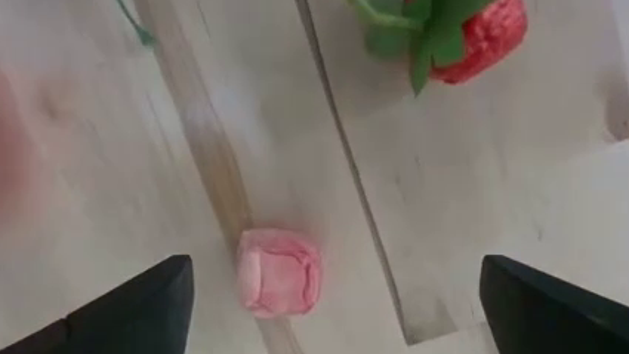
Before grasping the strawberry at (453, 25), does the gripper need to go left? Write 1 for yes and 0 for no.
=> 0
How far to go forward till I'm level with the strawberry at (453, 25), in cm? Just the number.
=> 2.0
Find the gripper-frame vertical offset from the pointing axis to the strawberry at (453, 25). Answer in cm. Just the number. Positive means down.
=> -5.3
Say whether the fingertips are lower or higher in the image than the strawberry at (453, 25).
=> lower
